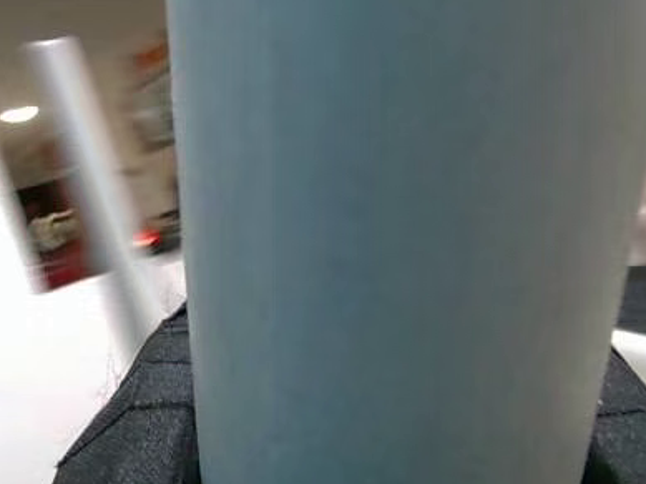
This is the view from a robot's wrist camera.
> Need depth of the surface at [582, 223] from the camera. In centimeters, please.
5.4 cm
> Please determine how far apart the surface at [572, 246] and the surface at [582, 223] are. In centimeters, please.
0.2 cm
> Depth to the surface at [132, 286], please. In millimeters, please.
481 mm
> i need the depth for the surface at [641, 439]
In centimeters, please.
6.6 cm
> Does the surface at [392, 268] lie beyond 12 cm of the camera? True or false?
False
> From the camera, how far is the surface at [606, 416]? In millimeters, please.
69 mm
